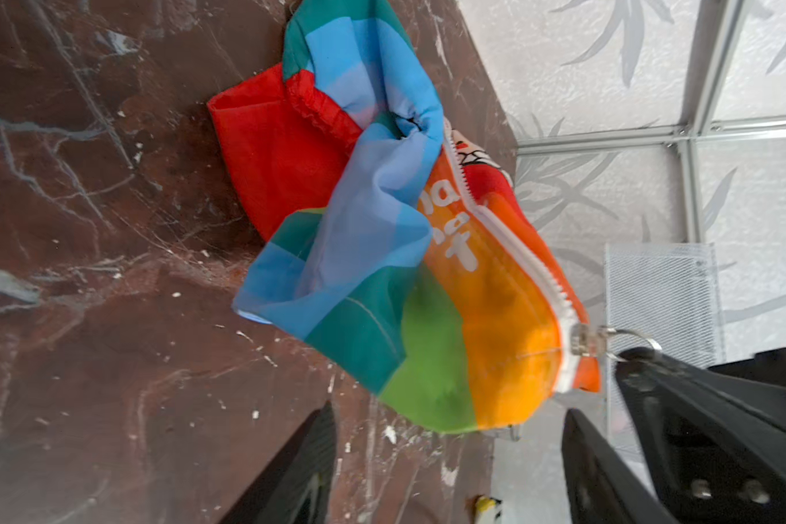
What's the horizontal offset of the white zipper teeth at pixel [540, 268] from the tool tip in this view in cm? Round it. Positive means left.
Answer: -4
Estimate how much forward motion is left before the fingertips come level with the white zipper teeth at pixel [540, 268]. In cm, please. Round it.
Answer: 7
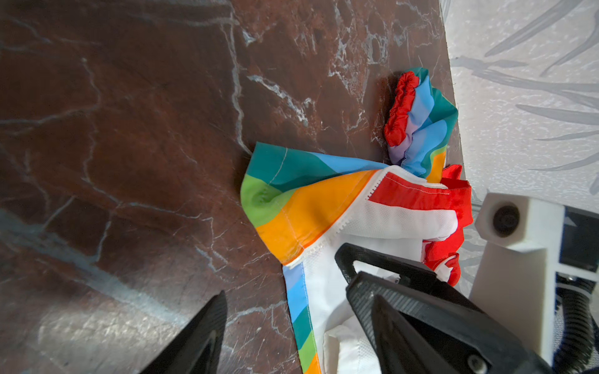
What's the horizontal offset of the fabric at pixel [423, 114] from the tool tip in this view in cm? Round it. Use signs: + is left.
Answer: -15
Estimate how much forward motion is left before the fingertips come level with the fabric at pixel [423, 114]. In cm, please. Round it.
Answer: 20
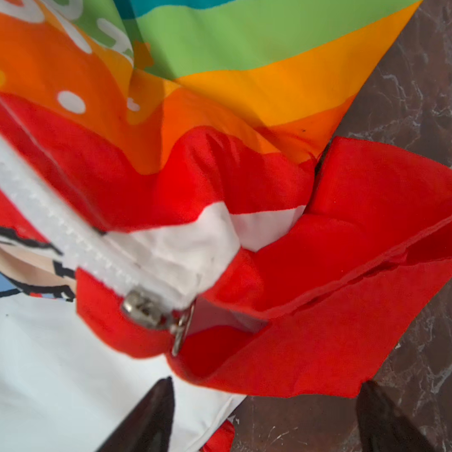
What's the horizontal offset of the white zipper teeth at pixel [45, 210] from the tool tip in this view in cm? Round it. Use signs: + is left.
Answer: 6
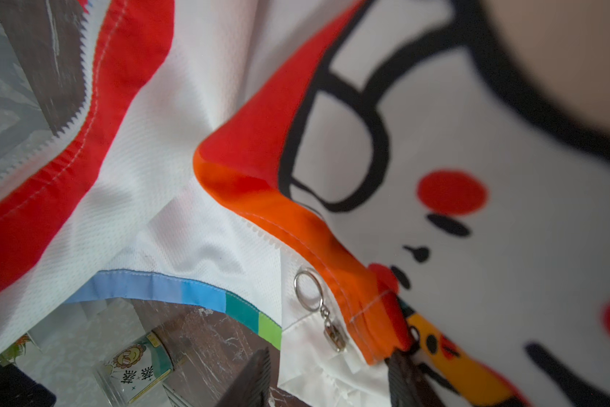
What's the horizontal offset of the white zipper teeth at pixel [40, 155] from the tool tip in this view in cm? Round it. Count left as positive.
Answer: 14
